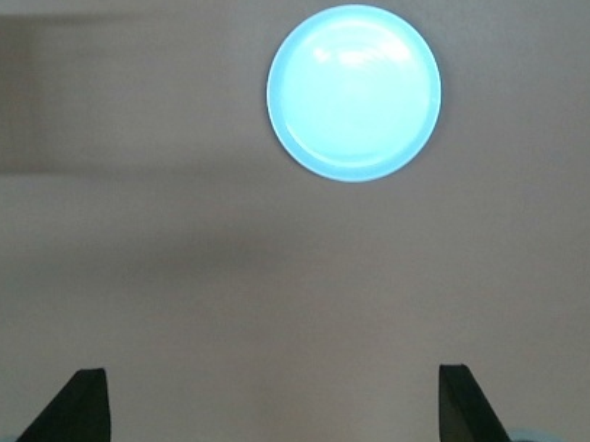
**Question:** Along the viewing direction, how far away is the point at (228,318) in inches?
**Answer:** Roughly 26.2 inches.

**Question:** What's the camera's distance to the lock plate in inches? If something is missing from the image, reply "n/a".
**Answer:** n/a

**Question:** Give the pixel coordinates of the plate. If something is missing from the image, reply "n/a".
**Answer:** (354,94)

